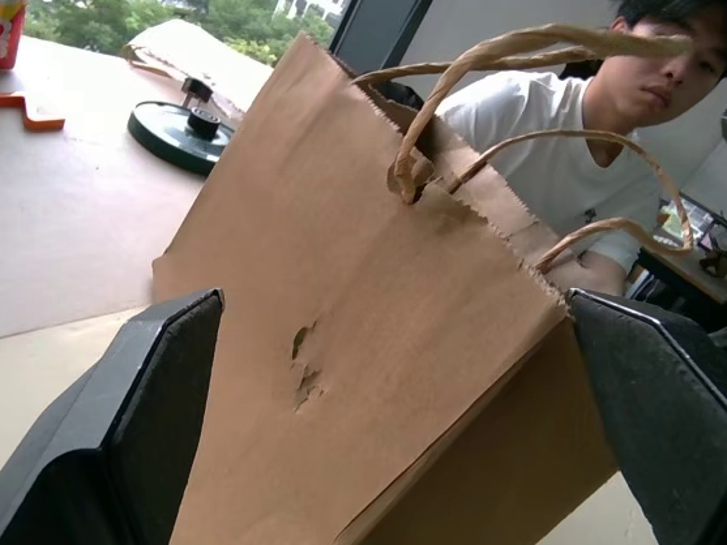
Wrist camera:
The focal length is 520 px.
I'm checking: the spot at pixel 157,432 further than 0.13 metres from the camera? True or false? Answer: false
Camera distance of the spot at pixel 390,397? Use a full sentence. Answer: In this image, the depth of the spot at pixel 390,397 is roughly 13 centimetres.
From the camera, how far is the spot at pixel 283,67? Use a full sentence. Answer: The spot at pixel 283,67 sits 22 centimetres from the camera.
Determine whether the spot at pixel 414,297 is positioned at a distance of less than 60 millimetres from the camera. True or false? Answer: false
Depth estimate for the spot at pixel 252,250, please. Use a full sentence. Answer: In camera coordinates, the spot at pixel 252,250 has a depth of 20 centimetres.
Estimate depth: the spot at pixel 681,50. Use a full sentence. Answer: From the viewpoint of this photo, the spot at pixel 681,50 is 14 centimetres away.
